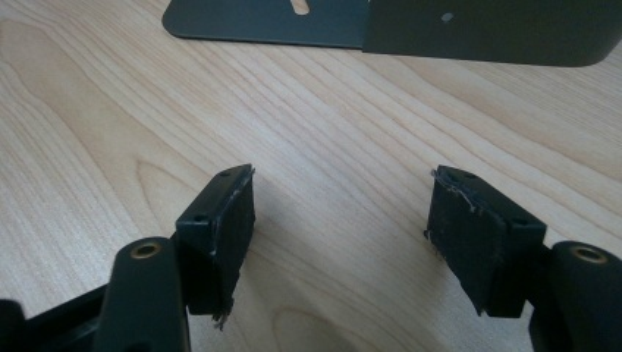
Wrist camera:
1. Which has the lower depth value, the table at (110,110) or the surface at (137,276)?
the surface at (137,276)
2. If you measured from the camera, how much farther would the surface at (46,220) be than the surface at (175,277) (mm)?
~53 millimeters
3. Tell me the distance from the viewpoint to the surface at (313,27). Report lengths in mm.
~157 millimeters
